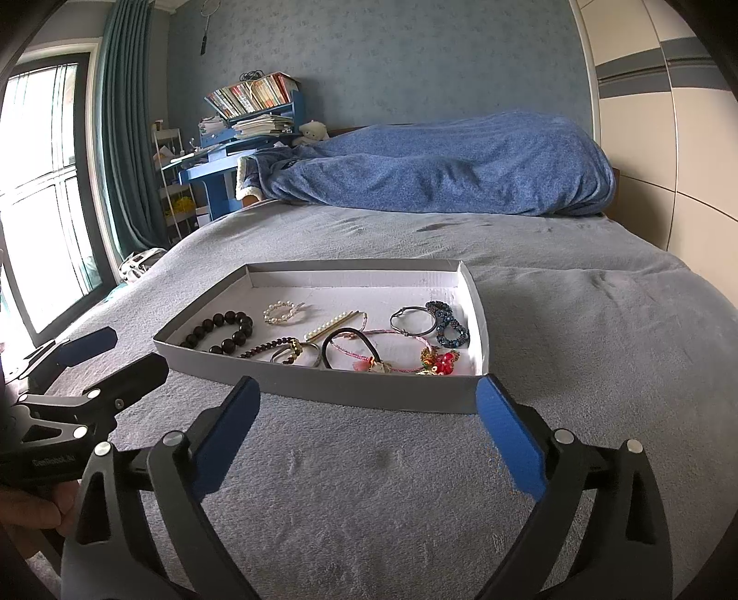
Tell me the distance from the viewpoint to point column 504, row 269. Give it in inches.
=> 14.9 in, roughly.
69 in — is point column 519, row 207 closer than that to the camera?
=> yes
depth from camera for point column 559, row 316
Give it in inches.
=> It's 10.1 in away.
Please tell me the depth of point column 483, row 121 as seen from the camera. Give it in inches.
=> 36.4 in or so.
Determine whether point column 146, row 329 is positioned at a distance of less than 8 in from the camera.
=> no
